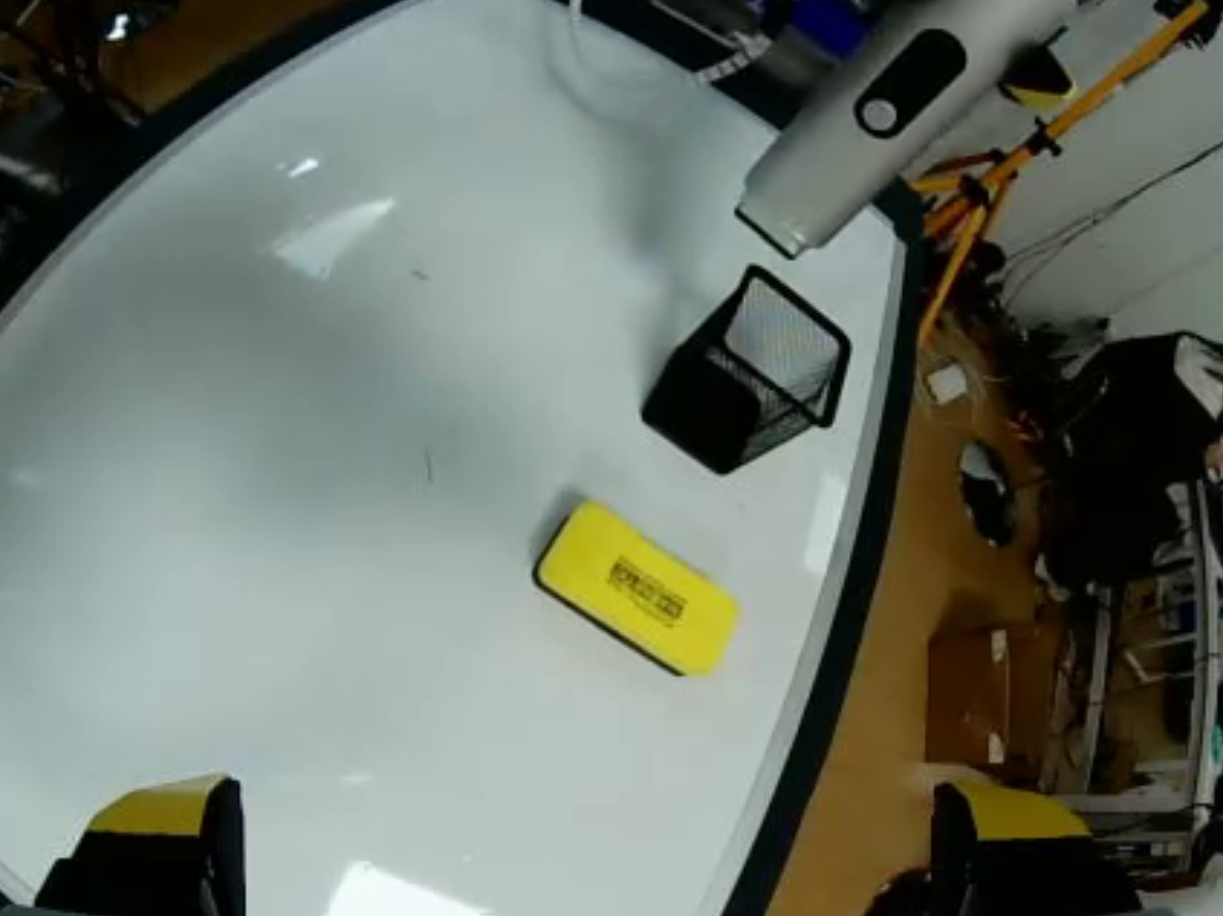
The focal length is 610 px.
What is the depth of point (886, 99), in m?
0.17
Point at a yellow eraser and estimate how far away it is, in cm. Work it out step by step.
Position in the image: (602, 564)
Edges: (555, 535), (725, 645)
Apparent size = √((725 - 555)² + (645 - 535)²) = 202 px
True size ≈ 11.1 cm
Depth = focal length × true size / apparent size = 610 × 11.1 / 202 = 33.5 cm
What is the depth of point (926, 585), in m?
1.52
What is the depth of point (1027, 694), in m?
1.31
